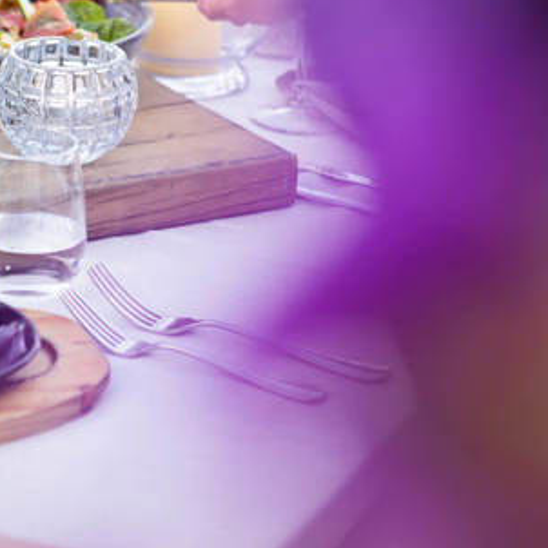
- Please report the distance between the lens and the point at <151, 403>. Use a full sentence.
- The z-distance from the camera to the point at <151, 403> is 102.4 cm.
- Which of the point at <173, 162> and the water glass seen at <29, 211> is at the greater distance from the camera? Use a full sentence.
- In terms of distance to the camera, between the point at <173, 162> and the water glass seen at <29, 211> the larger belongs to the point at <173, 162>.
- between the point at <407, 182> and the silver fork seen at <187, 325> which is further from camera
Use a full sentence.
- For the point at <407, 182> versus the silver fork seen at <187, 325>, the deeper object is the silver fork seen at <187, 325>.
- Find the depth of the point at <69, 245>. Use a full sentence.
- From the viewpoint of this photo, the point at <69, 245> is 112.6 cm away.
